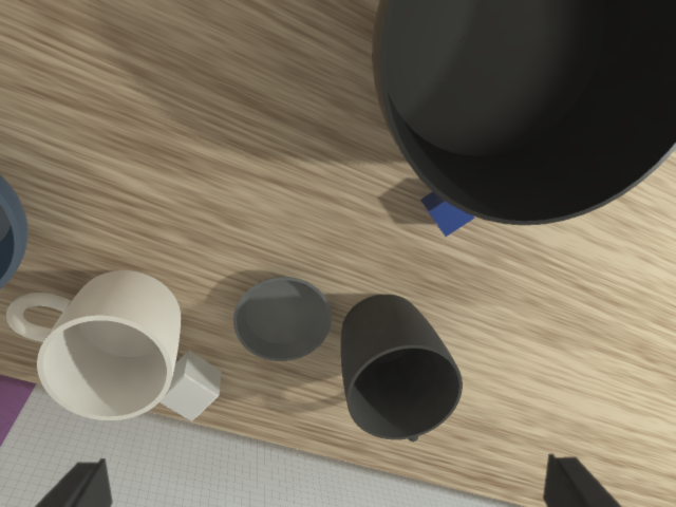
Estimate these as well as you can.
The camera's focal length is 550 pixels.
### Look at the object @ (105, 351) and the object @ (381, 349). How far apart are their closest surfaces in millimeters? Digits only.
125

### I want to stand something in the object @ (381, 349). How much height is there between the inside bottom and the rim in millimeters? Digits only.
85

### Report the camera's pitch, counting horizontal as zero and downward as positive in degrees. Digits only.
64

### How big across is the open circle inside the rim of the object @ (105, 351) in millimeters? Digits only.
82

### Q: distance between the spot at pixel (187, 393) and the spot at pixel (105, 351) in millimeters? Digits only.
79

